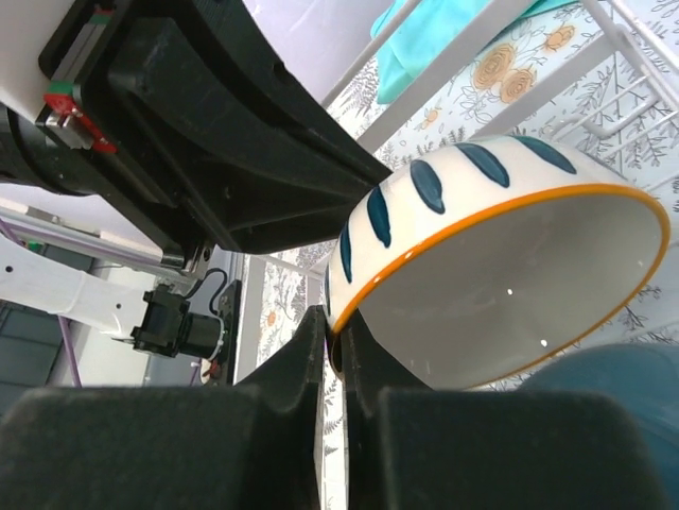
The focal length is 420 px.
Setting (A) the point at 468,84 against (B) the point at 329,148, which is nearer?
(B) the point at 329,148

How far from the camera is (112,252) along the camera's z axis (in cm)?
83.6

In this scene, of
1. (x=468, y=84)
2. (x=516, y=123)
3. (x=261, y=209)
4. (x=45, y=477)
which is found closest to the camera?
(x=45, y=477)

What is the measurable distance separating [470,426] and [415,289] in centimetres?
14.7

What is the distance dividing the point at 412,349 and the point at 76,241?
0.819 metres

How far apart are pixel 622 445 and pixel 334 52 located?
65.3cm

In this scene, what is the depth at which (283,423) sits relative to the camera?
43 millimetres

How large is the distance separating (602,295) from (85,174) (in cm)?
17.9

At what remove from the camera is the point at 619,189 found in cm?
10.4

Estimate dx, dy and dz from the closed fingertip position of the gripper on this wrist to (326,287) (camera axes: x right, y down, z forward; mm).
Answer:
(-3, -10, -17)

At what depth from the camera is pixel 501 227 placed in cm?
16.2

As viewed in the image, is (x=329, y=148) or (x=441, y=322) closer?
(x=329, y=148)

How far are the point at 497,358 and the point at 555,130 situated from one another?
16.7 centimetres

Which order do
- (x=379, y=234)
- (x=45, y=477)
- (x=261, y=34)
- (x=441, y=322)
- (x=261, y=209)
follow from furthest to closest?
(x=441, y=322)
(x=261, y=209)
(x=261, y=34)
(x=379, y=234)
(x=45, y=477)

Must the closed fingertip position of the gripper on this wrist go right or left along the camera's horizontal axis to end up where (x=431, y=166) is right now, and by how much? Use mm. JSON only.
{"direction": "right", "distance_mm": 27}

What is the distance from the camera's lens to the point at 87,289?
1.588 ft

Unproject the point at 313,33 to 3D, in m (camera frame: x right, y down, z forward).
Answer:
(-0.037, -0.317, 0.581)

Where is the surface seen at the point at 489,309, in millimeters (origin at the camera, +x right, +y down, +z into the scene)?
(65, 22, 181)

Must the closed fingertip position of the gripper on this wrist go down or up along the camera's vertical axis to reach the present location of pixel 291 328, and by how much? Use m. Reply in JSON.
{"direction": "down", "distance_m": 0.059}

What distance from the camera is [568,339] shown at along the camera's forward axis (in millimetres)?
167

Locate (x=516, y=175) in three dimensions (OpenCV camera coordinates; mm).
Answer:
(43, -20, 101)

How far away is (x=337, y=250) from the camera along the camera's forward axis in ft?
0.421

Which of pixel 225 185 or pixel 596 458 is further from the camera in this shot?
pixel 225 185

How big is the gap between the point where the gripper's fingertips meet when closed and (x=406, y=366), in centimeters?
4.8

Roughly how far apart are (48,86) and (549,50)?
310mm

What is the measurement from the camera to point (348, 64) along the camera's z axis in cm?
61.6

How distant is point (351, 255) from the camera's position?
0.117 meters
